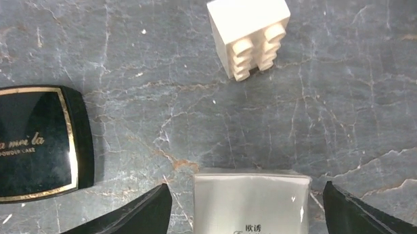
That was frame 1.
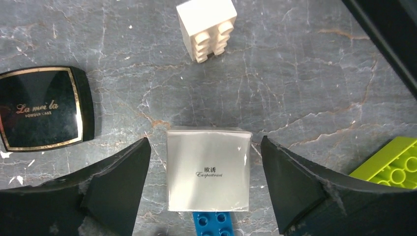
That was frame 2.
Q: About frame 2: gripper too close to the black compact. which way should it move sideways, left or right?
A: Right
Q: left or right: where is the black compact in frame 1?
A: Left
